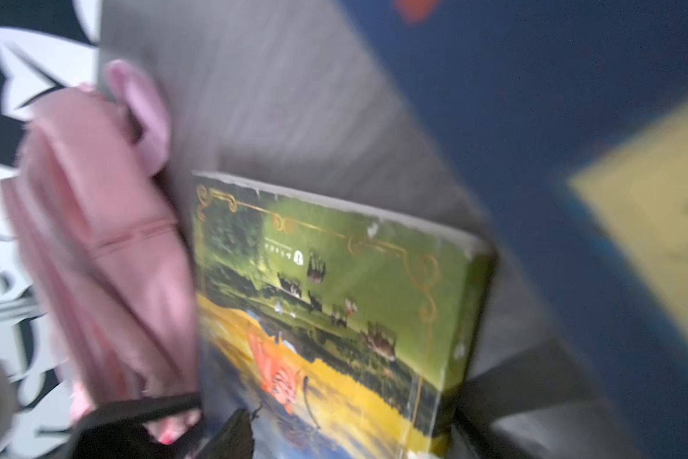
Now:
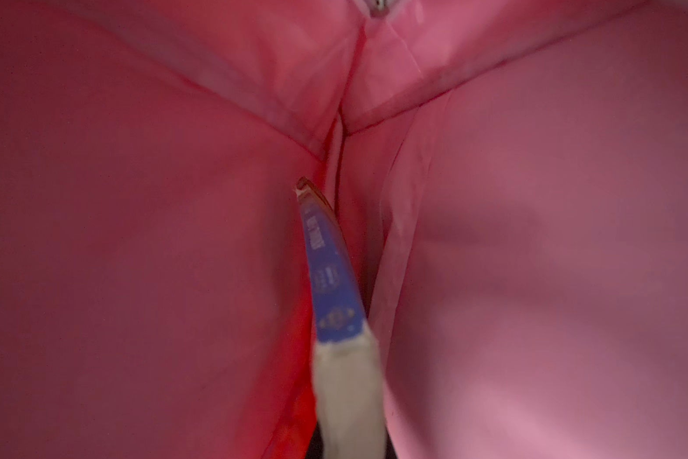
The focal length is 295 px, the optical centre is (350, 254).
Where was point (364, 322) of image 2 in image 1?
moved
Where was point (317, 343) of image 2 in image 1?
moved
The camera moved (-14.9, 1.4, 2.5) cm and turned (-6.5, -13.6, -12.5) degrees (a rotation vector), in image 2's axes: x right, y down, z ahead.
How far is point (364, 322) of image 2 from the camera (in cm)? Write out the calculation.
Same point in image 1: it moved, so can't triangulate
Depth by eye ≈ 7.0 cm
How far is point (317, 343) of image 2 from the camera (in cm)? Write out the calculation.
Same point in image 1: it moved, so can't triangulate
Depth by eye ≈ 6.8 cm
